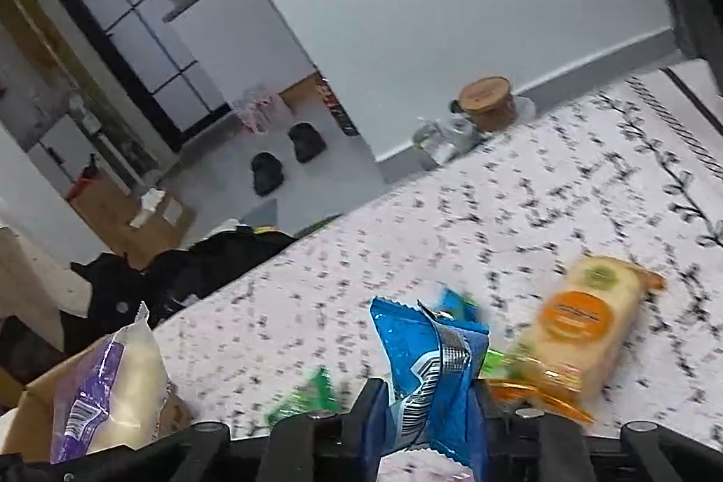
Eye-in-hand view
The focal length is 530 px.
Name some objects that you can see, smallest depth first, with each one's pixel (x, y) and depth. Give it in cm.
1. packaged bread: [575, 341], 21.7 cm
2. green candy wrapper: [317, 394], 29.8 cm
3. brown round container: [489, 103], 120.7 cm
4. black slipper: [267, 170], 184.2 cm
5. black slipper: [308, 143], 185.3 cm
6. cardboard box: [116, 216], 186.6 cm

